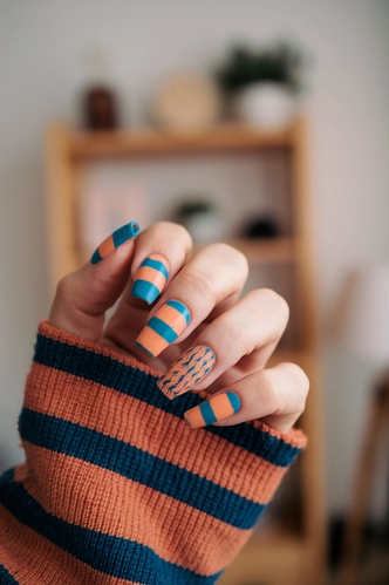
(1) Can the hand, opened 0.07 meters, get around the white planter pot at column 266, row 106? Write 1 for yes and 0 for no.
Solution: 0
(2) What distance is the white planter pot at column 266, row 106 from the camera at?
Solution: The depth is 155.1 centimeters.
